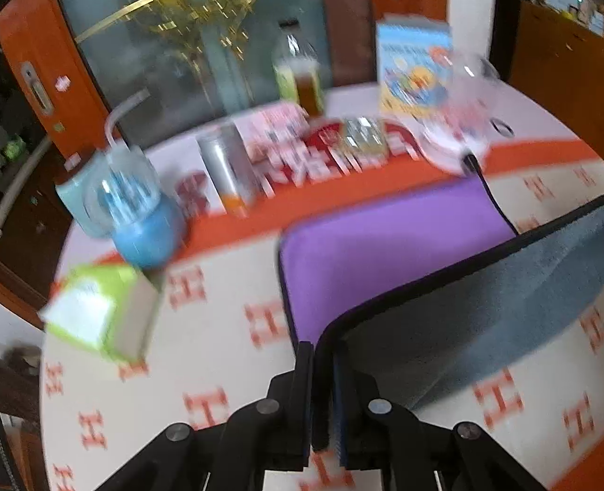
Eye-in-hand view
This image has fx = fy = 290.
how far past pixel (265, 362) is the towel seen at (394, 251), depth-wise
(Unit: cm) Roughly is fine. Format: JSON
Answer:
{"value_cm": 5}
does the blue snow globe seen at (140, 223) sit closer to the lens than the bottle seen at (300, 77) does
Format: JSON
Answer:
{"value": true}
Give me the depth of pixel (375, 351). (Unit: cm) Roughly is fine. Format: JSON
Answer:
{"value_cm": 12}
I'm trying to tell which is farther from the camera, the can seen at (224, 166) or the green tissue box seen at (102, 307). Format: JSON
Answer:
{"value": "can"}
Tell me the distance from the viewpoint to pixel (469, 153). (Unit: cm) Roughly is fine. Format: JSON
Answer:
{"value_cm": 33}
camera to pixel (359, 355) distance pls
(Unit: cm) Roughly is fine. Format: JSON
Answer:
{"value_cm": 12}
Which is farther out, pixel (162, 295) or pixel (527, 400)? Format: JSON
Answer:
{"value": "pixel (162, 295)"}
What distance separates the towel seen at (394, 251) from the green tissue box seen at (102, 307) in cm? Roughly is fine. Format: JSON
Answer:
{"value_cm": 31}
